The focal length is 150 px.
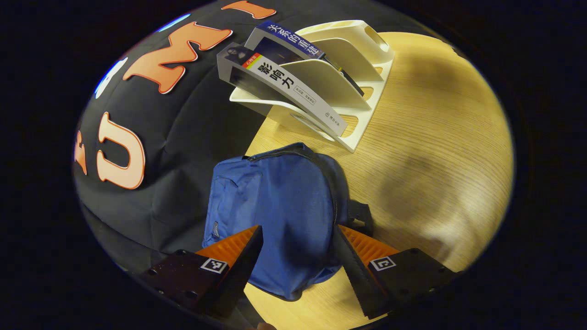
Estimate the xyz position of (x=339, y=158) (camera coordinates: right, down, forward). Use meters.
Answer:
(0.077, -0.018, 0.235)

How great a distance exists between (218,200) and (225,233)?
111mm

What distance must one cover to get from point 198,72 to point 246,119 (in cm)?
29.8

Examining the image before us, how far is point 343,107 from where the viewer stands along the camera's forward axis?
248 mm

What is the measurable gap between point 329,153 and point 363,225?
5.79 inches

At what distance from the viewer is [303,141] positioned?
0.32 metres

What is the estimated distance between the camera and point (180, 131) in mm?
379

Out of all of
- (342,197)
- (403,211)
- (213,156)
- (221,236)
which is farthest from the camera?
(213,156)

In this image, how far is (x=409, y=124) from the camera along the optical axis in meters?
0.15

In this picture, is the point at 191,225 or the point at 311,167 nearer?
the point at 311,167

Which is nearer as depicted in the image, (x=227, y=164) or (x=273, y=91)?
(x=273, y=91)

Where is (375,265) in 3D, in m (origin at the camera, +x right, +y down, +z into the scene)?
(0.049, 0.065, 0.058)

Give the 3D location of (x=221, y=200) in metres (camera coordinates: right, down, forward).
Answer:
(-0.199, 0.102, 0.365)

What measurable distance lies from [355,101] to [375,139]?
7.8 centimetres

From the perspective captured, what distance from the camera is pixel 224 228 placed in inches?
12.57

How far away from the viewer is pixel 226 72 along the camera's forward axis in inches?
6.78

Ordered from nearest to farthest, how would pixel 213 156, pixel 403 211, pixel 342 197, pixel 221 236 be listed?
pixel 403 211 → pixel 342 197 → pixel 221 236 → pixel 213 156

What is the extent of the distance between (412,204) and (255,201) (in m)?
0.26

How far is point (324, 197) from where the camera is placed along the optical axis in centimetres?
16.3

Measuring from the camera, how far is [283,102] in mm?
146

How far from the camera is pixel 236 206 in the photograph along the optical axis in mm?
308

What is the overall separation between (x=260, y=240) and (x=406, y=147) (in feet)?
0.72

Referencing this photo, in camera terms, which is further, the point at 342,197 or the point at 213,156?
the point at 213,156
